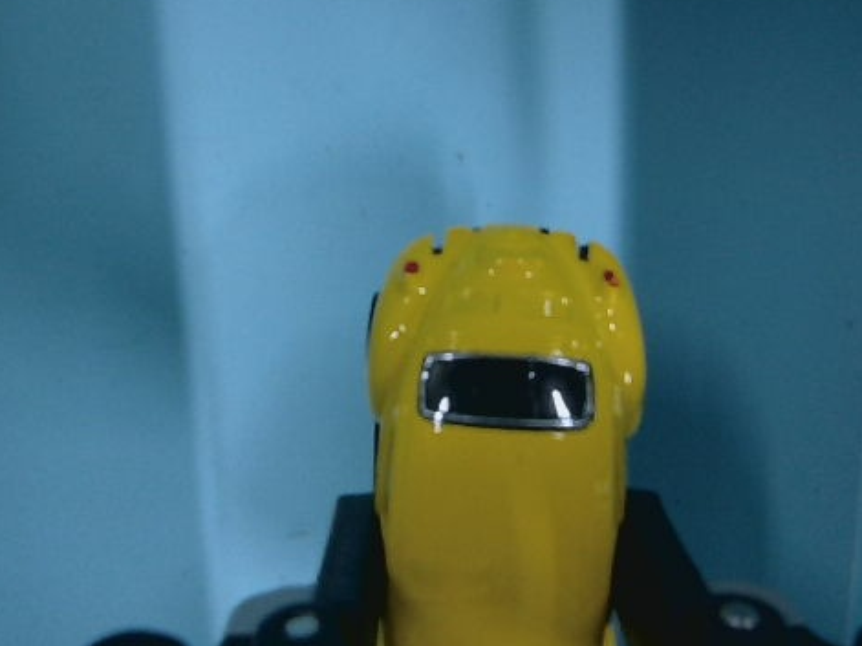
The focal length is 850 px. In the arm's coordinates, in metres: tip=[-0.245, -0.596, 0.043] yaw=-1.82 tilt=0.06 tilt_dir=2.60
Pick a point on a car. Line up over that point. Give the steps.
Car: pixel (502, 421)
Going straight down, the gripper lands at: (496, 548)
Offset right in the image ≈ 0.001 m
Offset up in the image ≈ 0.033 m
Image right, in the arm's axes = (cos(yaw), sin(yaw)) = (cos(-1.82), sin(-1.82)) = (-0.247, -0.969)
Image up, in the arm's axes = (-sin(yaw), cos(yaw)) = (0.969, -0.247)
Move = offset right · image right + offset up · image up = 0.001 · (-0.247, -0.969) + 0.033 · (0.969, -0.247) = (0.032, -0.009) m
New position = tip + move = (-0.245, -0.596) + (0.032, -0.009) = (-0.213, -0.605) m
Length of the move = √(0.032² + (-0.009)²) = 0.033 m
Already lined up (within 0.02 m)? 0.033 ≥ 0.02, so no
